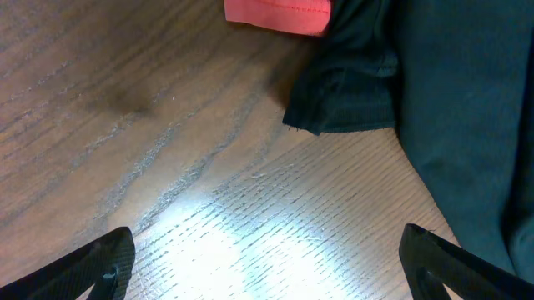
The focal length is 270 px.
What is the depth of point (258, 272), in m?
0.182
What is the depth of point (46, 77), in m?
0.137
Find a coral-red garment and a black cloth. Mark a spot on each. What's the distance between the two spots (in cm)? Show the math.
Coral-red garment: at (299, 17), depth ≈ 14.0 cm
Black cloth: at (460, 40), depth ≈ 14.3 cm
Gap in the image plane ≈ 8.8 cm
Depth gap = 14.3 - 14.0 = 0.3 cm
Distance = sqrt(gap in the image plane^2 + depth gap^2) = sqrt(8.8^2 + 0.3^2) = 8.8 cm
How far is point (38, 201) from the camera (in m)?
0.149
